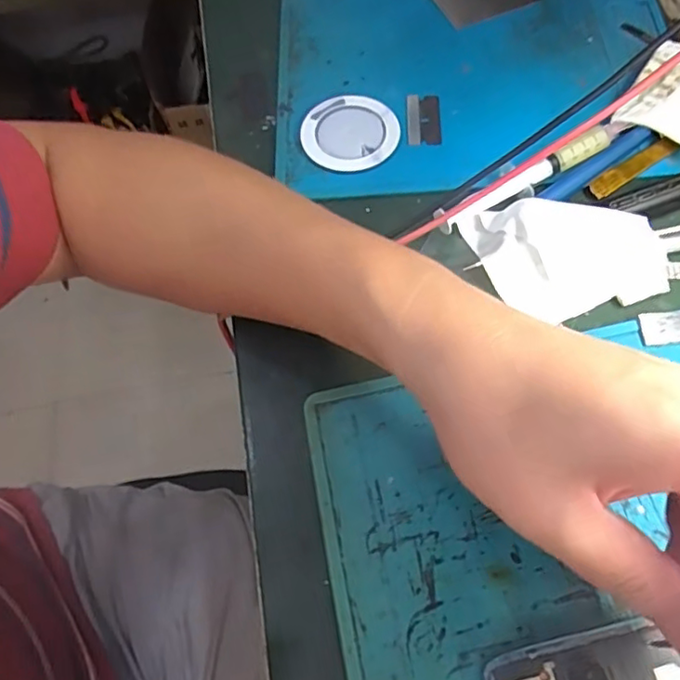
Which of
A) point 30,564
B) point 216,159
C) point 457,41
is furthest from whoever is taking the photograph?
point 30,564

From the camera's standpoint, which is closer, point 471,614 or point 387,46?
point 471,614

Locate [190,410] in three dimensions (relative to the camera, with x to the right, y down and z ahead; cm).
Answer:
(-26.3, 12.2, 110.7)

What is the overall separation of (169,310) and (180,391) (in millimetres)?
181

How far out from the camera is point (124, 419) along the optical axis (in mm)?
1104

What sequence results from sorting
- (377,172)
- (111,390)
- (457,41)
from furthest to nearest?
1. (111,390)
2. (457,41)
3. (377,172)

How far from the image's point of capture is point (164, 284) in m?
0.283

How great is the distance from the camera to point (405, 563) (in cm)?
24.7

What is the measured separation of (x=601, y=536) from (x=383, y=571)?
10.0 cm

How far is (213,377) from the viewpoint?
1.114 meters

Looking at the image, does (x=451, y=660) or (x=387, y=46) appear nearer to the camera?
(x=451, y=660)

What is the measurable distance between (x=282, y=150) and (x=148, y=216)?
12.1 centimetres

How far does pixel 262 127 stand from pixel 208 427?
2.707 ft

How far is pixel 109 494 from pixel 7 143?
0.298 meters

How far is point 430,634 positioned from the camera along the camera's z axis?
0.774 feet

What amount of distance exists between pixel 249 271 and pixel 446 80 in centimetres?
19.7

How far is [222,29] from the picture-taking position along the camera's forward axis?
1.303 ft

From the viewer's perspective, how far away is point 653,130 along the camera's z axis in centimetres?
31.2

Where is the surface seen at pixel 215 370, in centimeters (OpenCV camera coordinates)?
(-22.6, 5.3, 112.6)

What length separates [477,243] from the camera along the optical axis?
0.308 meters

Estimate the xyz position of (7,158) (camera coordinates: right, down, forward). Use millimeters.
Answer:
(-151, -84, 281)

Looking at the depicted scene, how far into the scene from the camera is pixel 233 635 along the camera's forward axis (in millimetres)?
434

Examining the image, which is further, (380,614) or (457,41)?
(457,41)
